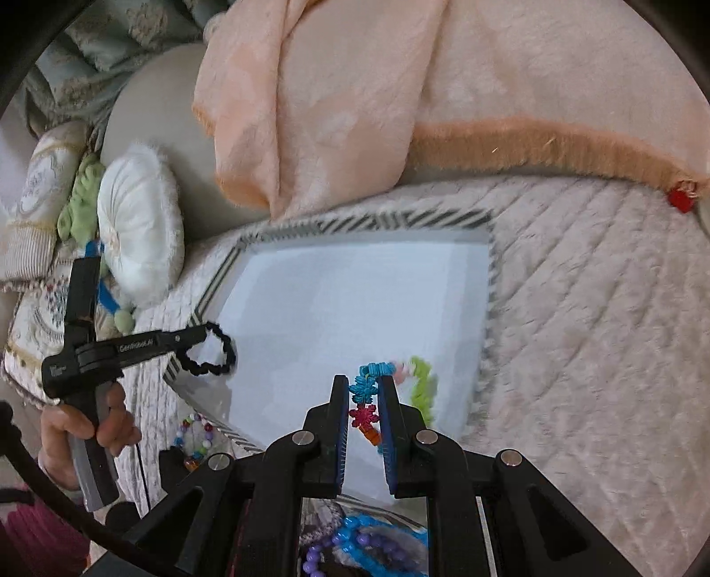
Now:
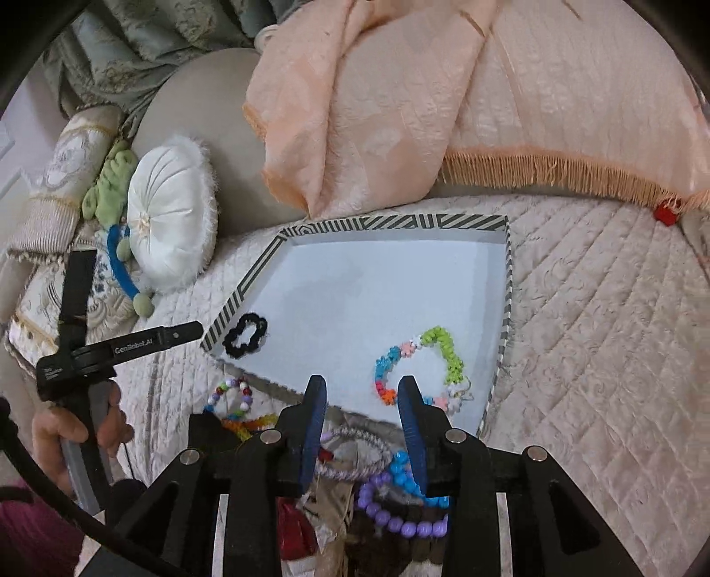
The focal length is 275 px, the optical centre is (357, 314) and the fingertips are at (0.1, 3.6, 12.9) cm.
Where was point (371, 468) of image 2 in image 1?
[325, 529]
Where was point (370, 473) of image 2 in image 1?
[323, 534]
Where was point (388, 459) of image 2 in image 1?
[338, 522]
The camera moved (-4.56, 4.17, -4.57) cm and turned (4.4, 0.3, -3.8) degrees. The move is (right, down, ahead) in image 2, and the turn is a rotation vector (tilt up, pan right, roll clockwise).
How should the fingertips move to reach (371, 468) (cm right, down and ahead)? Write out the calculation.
Match in image 1: (325, 529)
Lens distortion: too large to triangulate
Depth by eye: about 17.0 cm
Right of the camera: about 1.0 cm
Down from the camera: about 10.7 cm
From the fingertips = (right, down, depth) - fingertips = (1.0, 10.7, 17.0) - (0.1, 3.6, 12.9) = (0.9, 7.1, 4.1) cm
Between the fingers? no
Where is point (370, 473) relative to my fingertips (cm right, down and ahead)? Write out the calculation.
Match in image 1: (323, 534)
Lens distortion: too large to triangulate
Depth by eye: about 16.6 cm
Right of the camera: about 0.9 cm
Down from the camera: about 10.9 cm
From the fingertips = (right, down, depth) - fingertips = (0.9, 10.9, 16.6) - (0.1, 3.6, 12.9) = (0.8, 7.3, 3.7) cm
Between the fingers? no
